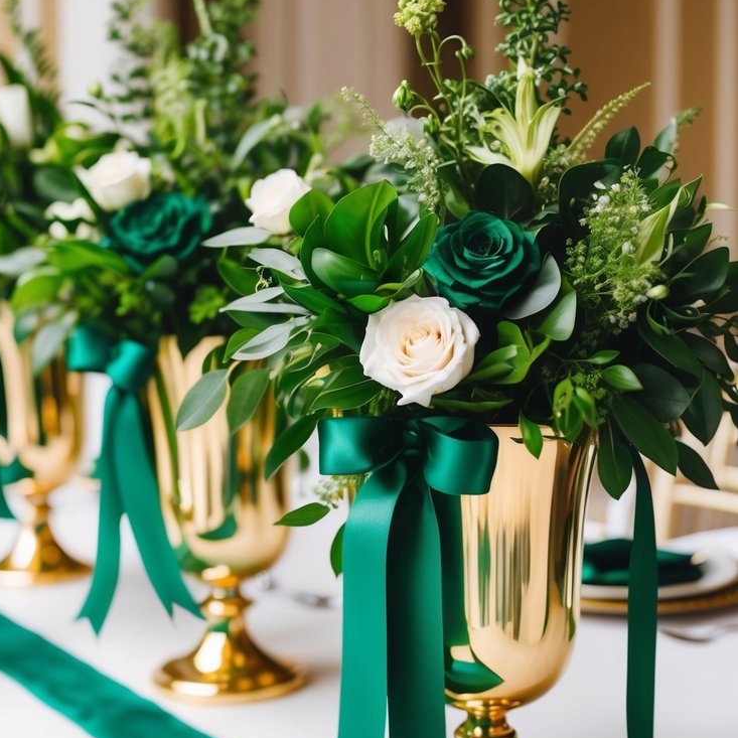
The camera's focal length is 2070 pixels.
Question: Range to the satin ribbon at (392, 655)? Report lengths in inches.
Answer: 46.4 in

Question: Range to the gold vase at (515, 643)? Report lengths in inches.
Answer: 47.3 in

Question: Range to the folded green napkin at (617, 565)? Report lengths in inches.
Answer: 64.8 in

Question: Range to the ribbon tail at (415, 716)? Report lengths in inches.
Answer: 46.1 in

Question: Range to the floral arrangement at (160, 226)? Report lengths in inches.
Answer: 59.4 in

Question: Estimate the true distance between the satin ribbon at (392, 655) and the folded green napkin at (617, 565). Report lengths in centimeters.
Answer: 50.5 cm

